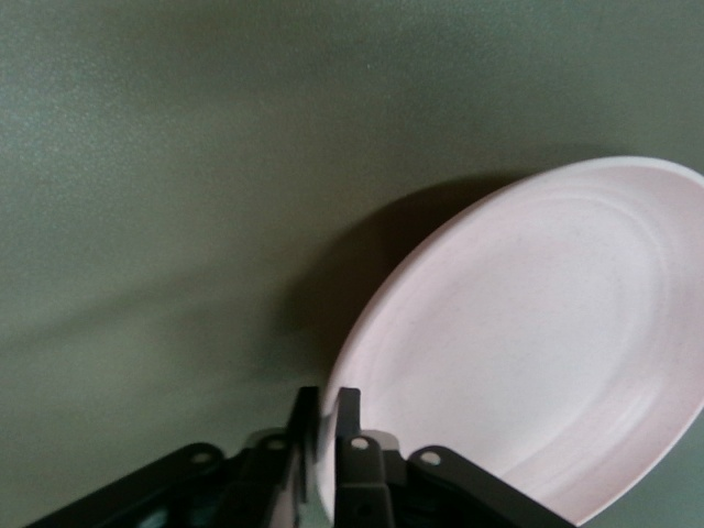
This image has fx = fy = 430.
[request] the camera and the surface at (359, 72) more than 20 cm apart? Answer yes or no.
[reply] no
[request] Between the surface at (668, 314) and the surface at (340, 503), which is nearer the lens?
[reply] surface at (340, 503)
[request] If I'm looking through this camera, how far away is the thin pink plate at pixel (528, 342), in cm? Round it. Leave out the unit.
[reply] 19
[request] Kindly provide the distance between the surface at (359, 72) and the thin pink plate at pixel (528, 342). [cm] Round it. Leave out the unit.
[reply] 13
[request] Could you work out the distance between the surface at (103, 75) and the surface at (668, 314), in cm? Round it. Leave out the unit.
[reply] 25
